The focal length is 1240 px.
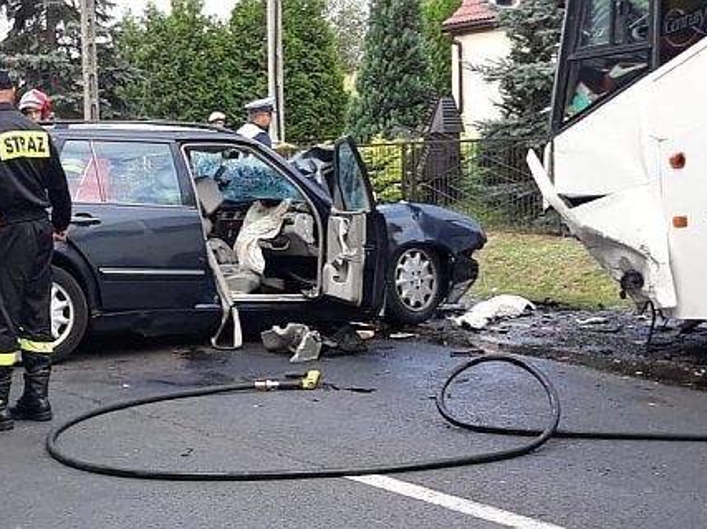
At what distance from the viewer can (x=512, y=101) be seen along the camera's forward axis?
18597 millimetres

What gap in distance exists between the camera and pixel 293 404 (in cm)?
708

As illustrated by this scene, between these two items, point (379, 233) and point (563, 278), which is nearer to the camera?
point (379, 233)

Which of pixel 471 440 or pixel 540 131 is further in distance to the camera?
pixel 540 131

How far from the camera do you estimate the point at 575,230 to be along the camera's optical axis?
8350mm

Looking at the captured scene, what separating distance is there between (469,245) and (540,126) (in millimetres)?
8359

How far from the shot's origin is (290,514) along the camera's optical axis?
491cm

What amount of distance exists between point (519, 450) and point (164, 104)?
24334 millimetres

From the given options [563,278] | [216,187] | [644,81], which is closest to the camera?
[644,81]

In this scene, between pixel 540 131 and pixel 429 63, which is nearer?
pixel 540 131

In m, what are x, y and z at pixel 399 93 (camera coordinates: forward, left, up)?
(26.92, -1.00, 3.71)

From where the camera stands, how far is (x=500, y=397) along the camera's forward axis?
723 centimetres

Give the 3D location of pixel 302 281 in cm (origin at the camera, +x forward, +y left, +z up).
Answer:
(967, 40, -14)

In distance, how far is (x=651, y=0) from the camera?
7.86 meters

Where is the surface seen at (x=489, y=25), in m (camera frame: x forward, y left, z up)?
(29.10, -3.14, 5.56)

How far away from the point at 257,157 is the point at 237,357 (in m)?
1.54

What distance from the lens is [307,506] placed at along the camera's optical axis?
5.02 meters

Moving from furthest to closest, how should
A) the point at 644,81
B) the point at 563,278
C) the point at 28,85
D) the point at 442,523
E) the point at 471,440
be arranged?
the point at 28,85 > the point at 563,278 > the point at 644,81 > the point at 471,440 > the point at 442,523

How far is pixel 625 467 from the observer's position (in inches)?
223

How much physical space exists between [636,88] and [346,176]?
212 cm

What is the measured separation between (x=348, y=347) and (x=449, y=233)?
1.60 metres

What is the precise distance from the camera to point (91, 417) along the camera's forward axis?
664 centimetres

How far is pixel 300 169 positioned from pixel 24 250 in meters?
3.97
